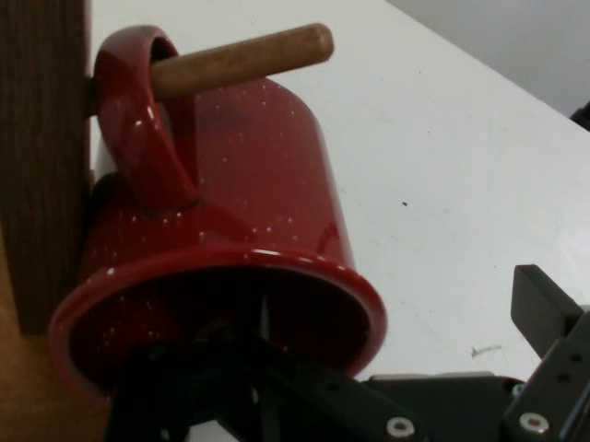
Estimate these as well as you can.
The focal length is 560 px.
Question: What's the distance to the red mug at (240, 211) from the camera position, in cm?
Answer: about 14.7 cm

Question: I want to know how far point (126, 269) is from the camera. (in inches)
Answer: about 5.2 in

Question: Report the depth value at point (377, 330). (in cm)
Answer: about 17.0 cm

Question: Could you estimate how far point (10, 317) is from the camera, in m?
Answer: about 0.226 m

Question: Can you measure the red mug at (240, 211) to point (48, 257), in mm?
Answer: about 72 mm

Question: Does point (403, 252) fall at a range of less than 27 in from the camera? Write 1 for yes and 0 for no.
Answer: 1

